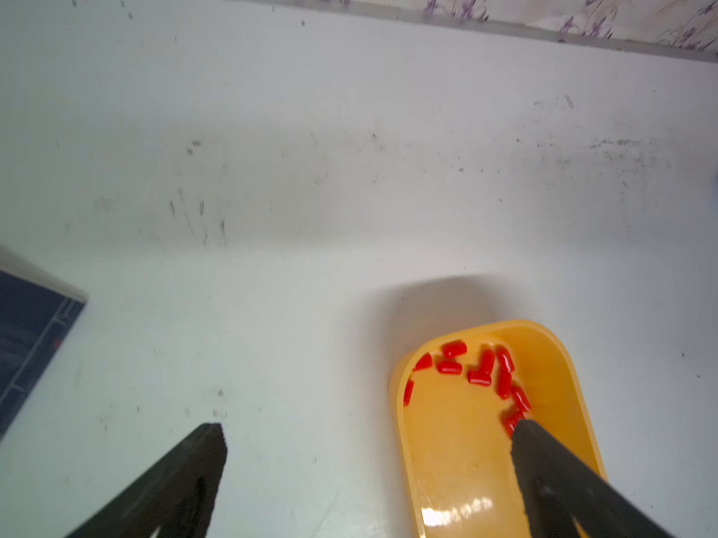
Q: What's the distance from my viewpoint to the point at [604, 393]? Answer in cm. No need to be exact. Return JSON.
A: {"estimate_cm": 33}
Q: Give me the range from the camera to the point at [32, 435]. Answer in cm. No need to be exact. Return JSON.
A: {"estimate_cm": 24}
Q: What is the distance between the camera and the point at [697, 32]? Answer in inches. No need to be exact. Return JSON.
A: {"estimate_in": 18}
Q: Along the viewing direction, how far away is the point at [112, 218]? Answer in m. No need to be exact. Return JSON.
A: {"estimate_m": 0.28}
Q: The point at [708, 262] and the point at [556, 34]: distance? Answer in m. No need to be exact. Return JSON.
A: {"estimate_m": 0.37}
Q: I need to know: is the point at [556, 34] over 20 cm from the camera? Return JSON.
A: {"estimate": true}
